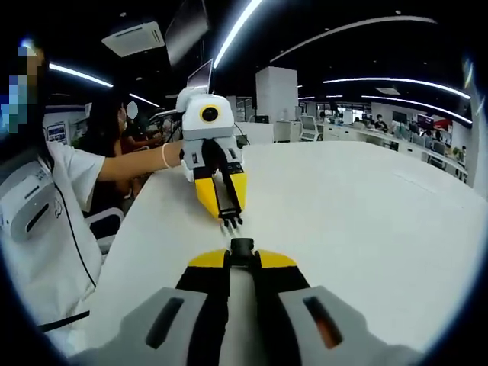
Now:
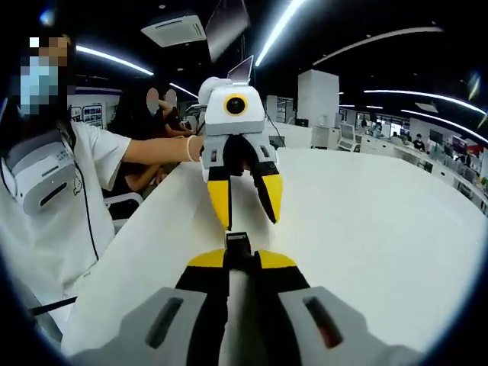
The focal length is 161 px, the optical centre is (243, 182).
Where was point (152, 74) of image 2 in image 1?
[112, 86]
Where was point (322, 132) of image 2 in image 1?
[283, 126]
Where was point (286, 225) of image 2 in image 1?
[268, 210]
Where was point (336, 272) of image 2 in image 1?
[322, 240]
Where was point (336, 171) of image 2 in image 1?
[303, 159]
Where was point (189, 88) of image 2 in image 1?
[148, 97]
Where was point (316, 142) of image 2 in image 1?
[279, 137]
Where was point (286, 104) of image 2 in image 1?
[245, 102]
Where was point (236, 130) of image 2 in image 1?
[210, 135]
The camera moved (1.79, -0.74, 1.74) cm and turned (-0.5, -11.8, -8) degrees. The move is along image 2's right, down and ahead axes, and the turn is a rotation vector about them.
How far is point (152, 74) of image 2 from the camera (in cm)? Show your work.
Same point in image 1: (112, 86)
Lens distortion: too large to triangulate
Depth ≈ 360.1 cm
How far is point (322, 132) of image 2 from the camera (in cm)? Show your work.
Same point in image 1: (283, 126)
Lens distortion: too large to triangulate
Depth ≈ 392.8 cm
